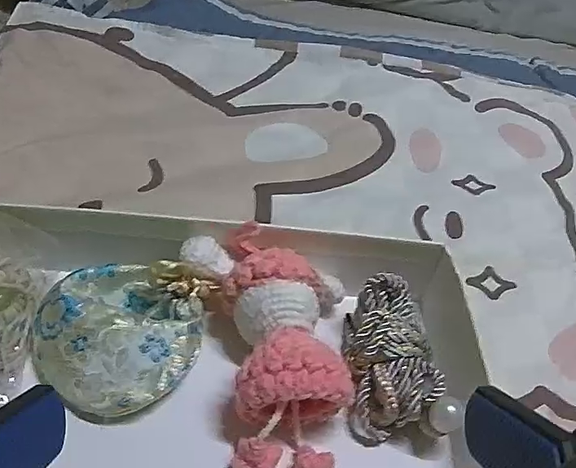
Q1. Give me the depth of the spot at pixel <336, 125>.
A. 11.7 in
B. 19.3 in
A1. B

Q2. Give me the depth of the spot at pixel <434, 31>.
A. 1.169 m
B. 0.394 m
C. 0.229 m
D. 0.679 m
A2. D

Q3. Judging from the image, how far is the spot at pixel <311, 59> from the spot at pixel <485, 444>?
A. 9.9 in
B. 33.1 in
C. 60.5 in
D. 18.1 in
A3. D

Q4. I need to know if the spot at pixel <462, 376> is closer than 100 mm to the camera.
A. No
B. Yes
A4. A

